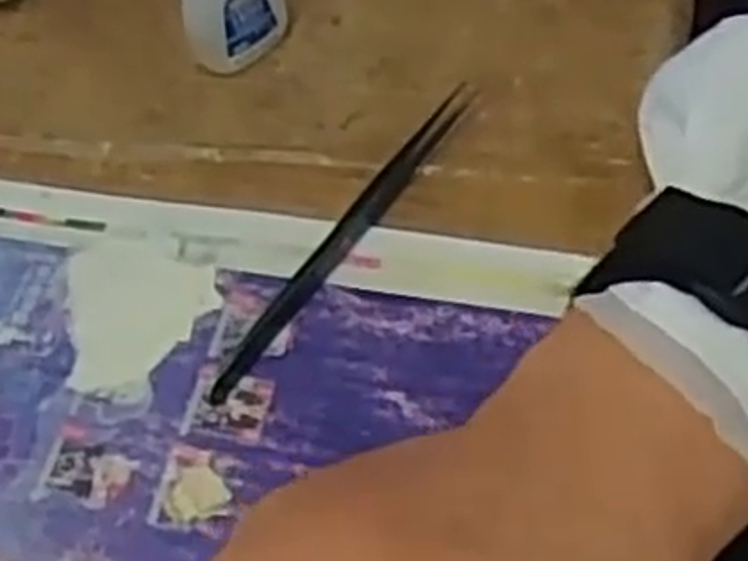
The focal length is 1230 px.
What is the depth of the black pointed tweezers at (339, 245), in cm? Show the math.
Opposite edges: (467, 88), (208, 404)
True size across the view ≈ 11.7 cm
Size in pixels = √((467 - 208)² + (404 - 88)²) = 409 px
Depth = focal length · true size / size in pixels = 1230 · 11.7 / 409 = 35.2 cm
